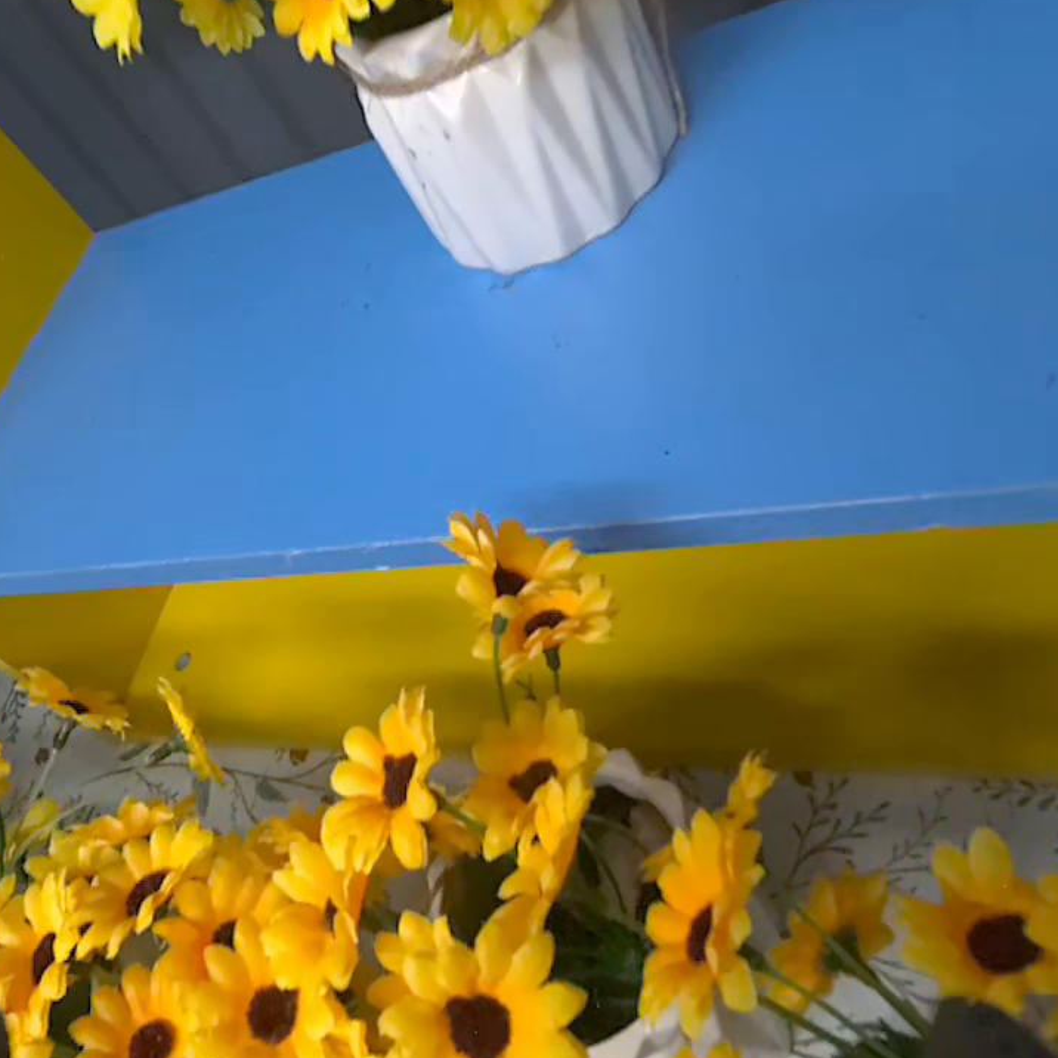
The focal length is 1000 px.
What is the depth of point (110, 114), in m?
0.656
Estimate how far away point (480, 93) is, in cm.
28.1
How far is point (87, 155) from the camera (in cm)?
69.1
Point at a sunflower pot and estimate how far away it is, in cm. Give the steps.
Location: (531, 138)
Opposite edges: (405, 188), (662, 6)
Apparent size = sqrt((662 - 405)^2 + (188 - 6)^2) = 315 px
True size: about 9.3 cm
Depth = focal length * true size / apparent size = 1000 * 9.3 / 315 = 29.5 cm
